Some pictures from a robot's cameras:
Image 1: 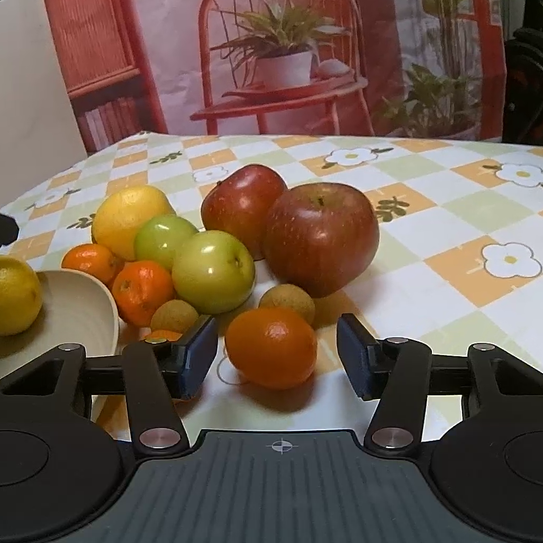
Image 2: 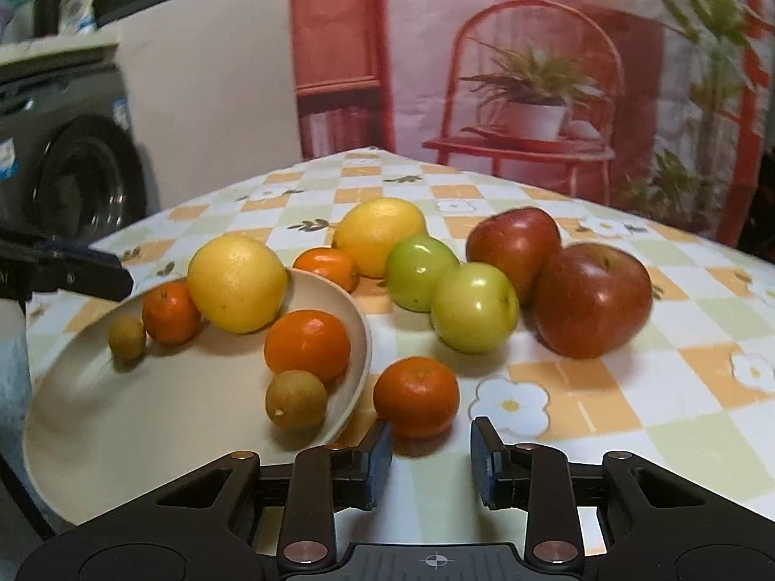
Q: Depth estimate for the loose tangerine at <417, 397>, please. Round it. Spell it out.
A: six inches
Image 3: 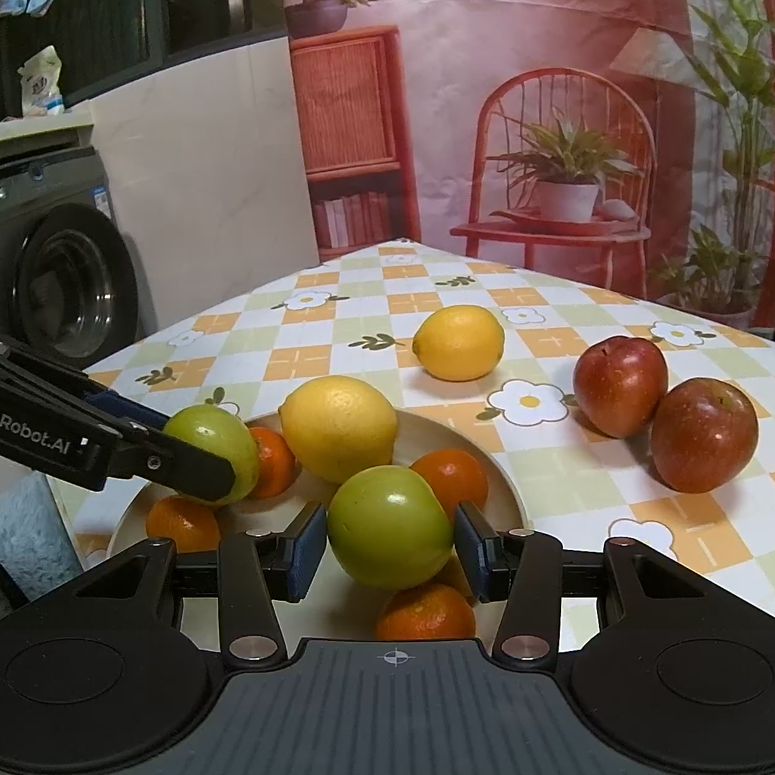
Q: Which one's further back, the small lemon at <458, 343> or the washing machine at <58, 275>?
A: the washing machine
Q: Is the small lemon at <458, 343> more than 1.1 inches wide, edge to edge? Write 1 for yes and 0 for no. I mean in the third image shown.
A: 1
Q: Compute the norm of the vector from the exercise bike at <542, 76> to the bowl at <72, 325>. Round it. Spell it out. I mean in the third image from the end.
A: fifty-one inches
